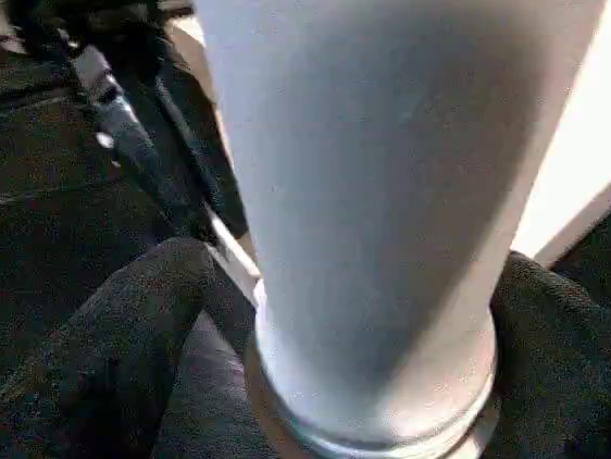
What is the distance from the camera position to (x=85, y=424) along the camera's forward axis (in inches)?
2.47

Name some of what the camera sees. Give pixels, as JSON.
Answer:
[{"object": "tube", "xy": [378, 184]}]

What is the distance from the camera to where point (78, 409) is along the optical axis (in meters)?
0.062

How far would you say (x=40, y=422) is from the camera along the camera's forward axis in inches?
2.34

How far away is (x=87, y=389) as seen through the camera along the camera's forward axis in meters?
0.064
